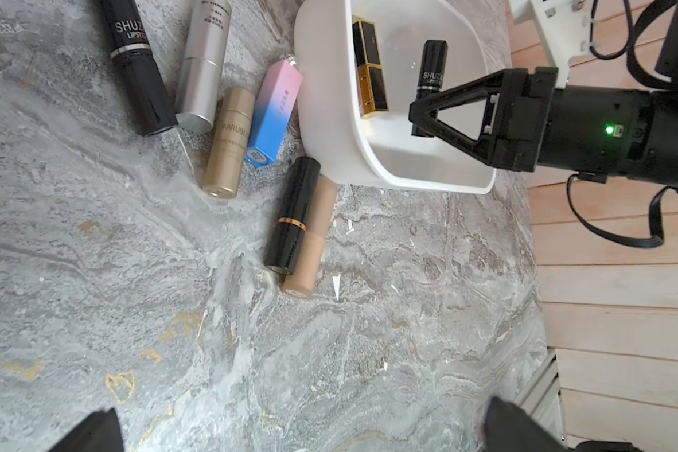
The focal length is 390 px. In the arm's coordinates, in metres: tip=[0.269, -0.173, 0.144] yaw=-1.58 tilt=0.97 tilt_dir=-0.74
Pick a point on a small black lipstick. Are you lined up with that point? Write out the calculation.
Small black lipstick: at (137, 69)
Going straight down, the gripper lands at: (115, 355)
Offset right in the image: about -0.007 m (as if seen from straight overhead; perspective puts the point's pixel right of the landing spot)
Offset up in the image: about 0.130 m
Image right, in the arm's axes = (cos(yaw), sin(yaw)) = (cos(-1.58), sin(-1.58)) = (-0.009, -1.000)
Image up, in the arm's axes = (-sin(yaw), cos(yaw)) = (1.000, -0.009)
Move = offset right * image right + offset up * image up = -0.007 * (-0.009, -1.000) + 0.130 * (1.000, -0.009) = (0.130, 0.006) m
Target = tip + move = (0.269, -0.173) + (0.130, 0.006) = (0.399, -0.167) m
Length of the move = sqrt(0.130^2 + 0.006^2) = 0.130 m
Lined up (within 0.02 m)? 0.130 >= 0.02, so no
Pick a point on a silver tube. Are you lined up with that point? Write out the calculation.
Silver tube: at (210, 24)
Going straight down, the gripper lands at: (115, 355)
Offset right in the image: about 0.029 m
Offset up in the image: about 0.168 m
Image right, in the arm's axes = (cos(yaw), sin(yaw)) = (cos(-1.58), sin(-1.58)) = (-0.009, -1.000)
Image up, in the arm's axes = (-sin(yaw), cos(yaw)) = (1.000, -0.009)
Move = offset right * image right + offset up * image up = 0.029 * (-0.009, -1.000) + 0.168 * (1.000, -0.009) = (0.168, -0.031) m
Target = tip + move = (0.269, -0.173) + (0.168, -0.031) = (0.437, -0.204) m
Length of the move = sqrt(0.168^2 + (-0.031)^2) = 0.171 m
Lined up (within 0.02 m)? 0.171 >= 0.02, so no
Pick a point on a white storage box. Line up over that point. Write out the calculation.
White storage box: at (409, 158)
Going straight down, the gripper lands at: (115, 355)
Offset right in the image: about 0.271 m
Offset up in the image: about 0.148 m
Image right, in the arm's axes = (cos(yaw), sin(yaw)) = (cos(-1.58), sin(-1.58)) = (-0.009, -1.000)
Image up, in the arm's axes = (-sin(yaw), cos(yaw)) = (1.000, -0.009)
Move = offset right * image right + offset up * image up = 0.271 * (-0.009, -1.000) + 0.148 * (1.000, -0.009) = (0.146, -0.272) m
Target = tip + move = (0.269, -0.173) + (0.146, -0.272) = (0.415, -0.445) m
Length of the move = sqrt(0.146^2 + (-0.272)^2) = 0.309 m
Lined up before moving (within 0.02 m)? 0.309 >= 0.02, so no
